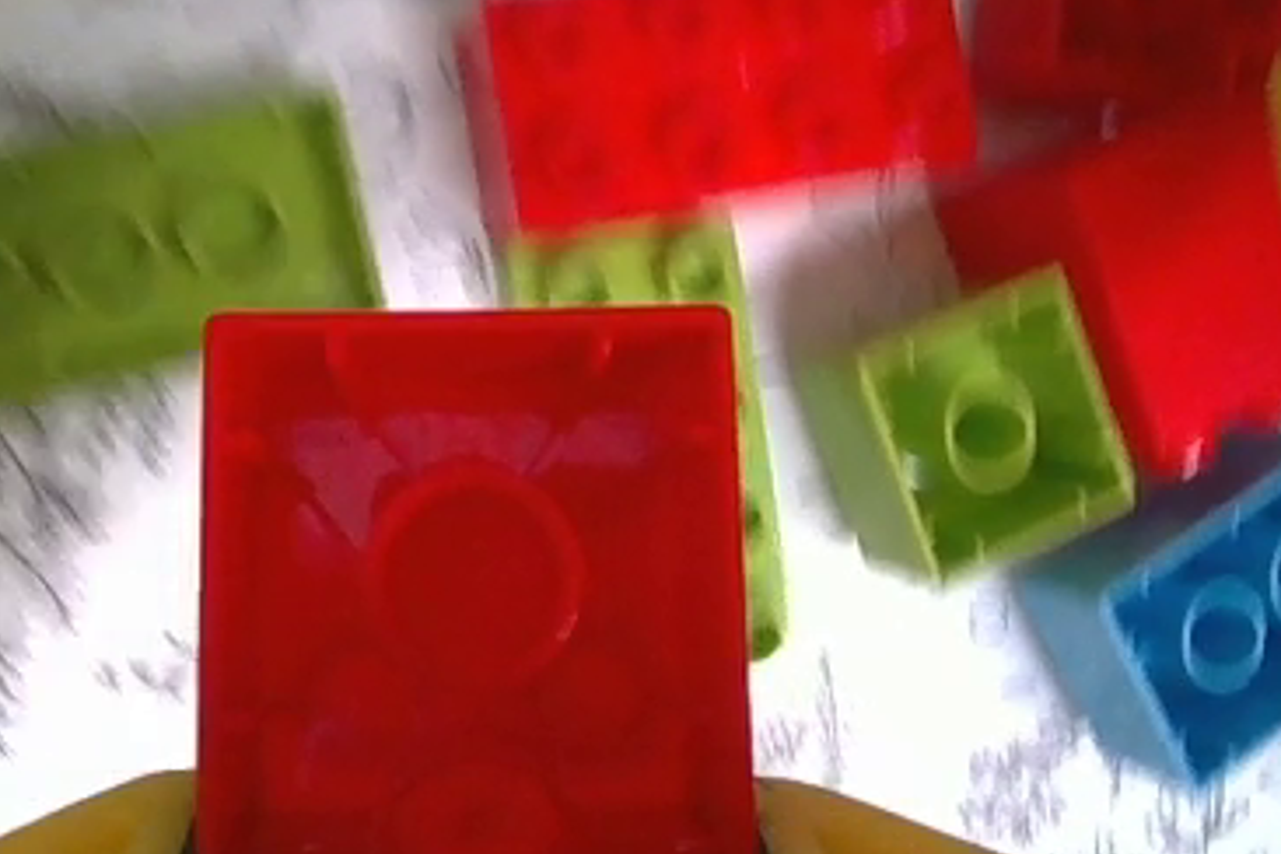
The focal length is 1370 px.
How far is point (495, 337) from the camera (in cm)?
7.9
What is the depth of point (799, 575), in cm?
19.5
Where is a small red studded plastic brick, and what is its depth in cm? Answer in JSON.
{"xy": [666, 89], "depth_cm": 17.2}
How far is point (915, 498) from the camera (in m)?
0.181
